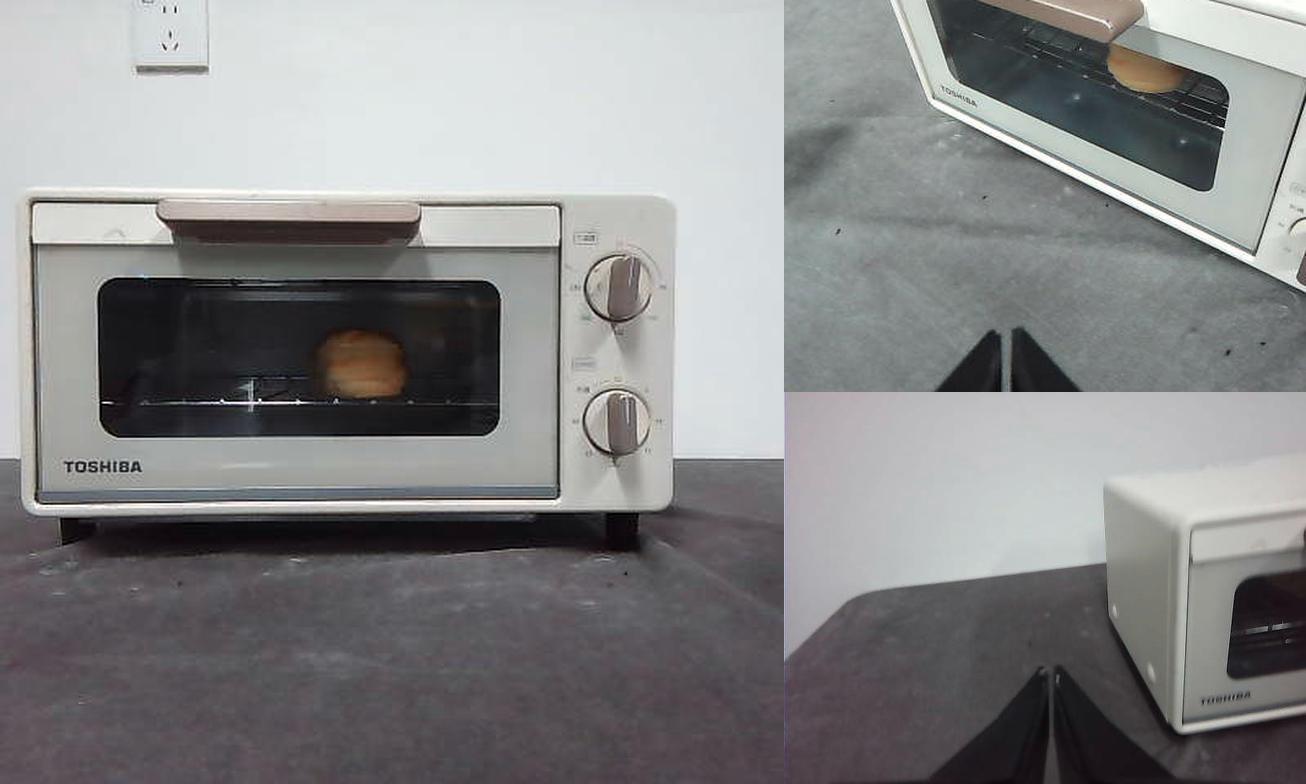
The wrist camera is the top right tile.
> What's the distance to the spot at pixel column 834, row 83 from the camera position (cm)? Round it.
58
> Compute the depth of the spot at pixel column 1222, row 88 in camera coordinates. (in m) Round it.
0.28
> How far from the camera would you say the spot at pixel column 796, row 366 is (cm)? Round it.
38
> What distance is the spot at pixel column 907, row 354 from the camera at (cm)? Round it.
37
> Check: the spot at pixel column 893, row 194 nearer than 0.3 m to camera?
no
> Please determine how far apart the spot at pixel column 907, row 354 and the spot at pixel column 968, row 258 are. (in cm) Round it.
9
